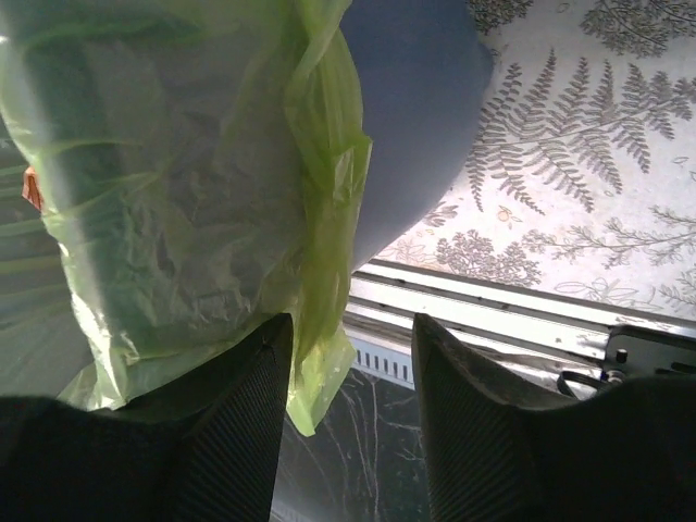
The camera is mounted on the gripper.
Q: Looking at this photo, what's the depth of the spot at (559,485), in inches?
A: Roughly 1.9 in
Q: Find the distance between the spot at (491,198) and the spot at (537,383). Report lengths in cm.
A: Roughly 15.6 cm
